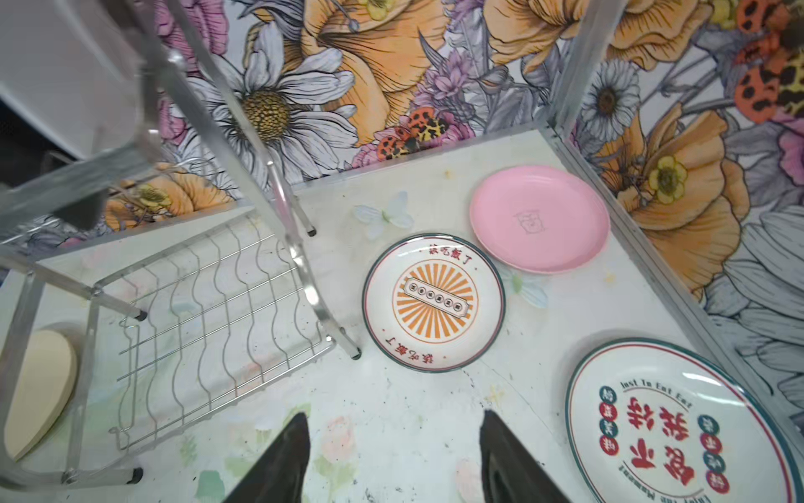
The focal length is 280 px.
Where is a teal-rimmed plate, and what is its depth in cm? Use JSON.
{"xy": [679, 426], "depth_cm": 30.6}
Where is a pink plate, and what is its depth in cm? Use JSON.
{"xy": [539, 217], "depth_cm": 45.1}
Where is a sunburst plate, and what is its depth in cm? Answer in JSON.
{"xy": [434, 302], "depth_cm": 40.8}
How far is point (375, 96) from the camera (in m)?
0.494
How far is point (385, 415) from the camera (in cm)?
35.3
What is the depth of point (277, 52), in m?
0.417
